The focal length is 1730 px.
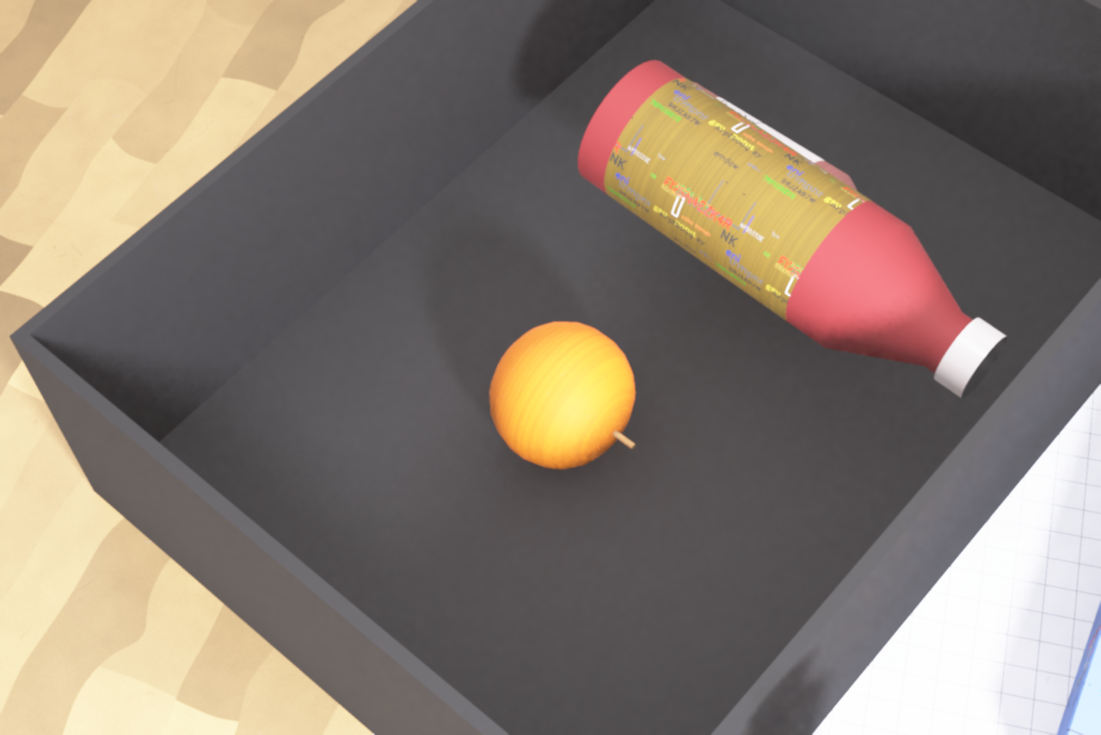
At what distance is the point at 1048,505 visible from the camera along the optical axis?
721 mm

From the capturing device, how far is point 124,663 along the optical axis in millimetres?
699

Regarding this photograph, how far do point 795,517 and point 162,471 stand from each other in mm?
263

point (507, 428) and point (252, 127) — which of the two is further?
point (252, 127)

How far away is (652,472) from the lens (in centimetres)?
73.3

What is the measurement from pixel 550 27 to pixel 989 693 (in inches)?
14.29

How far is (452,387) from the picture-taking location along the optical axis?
0.760 m

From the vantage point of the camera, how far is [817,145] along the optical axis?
0.826 m

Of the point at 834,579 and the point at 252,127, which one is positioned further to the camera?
the point at 252,127

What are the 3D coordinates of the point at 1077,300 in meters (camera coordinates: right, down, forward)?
(0.236, -0.030, 0.772)

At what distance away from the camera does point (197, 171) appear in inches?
32.96

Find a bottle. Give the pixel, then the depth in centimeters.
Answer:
[779, 227], 68.7 centimeters

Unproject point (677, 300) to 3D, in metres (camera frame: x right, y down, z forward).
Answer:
(0.057, -0.030, 0.781)

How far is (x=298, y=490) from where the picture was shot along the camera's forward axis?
0.736 meters

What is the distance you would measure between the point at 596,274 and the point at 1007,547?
0.719ft

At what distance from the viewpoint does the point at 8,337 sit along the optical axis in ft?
2.587

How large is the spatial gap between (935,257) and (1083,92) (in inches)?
3.82

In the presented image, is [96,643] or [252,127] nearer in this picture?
[96,643]
